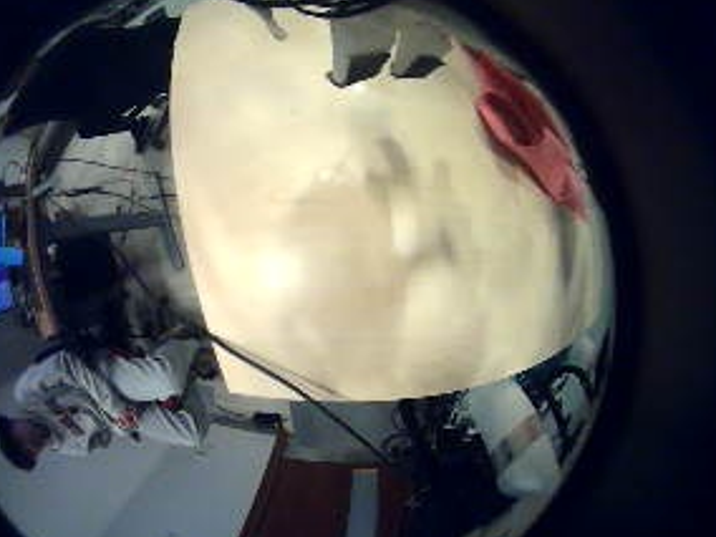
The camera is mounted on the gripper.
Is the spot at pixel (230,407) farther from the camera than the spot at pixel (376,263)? Yes.
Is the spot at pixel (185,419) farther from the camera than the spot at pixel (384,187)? Yes.
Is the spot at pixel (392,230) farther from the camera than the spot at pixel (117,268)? No.
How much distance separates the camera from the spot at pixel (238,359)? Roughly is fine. 7 in.
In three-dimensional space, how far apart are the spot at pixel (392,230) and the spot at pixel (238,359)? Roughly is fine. 9 in.
